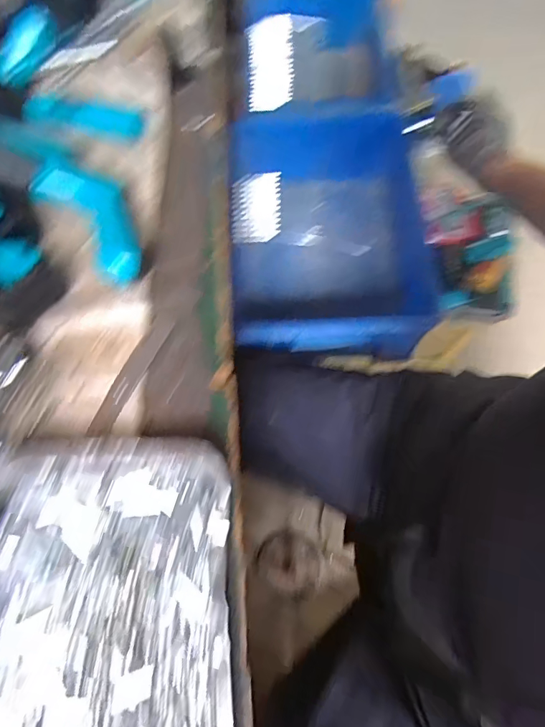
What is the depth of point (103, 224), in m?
0.394
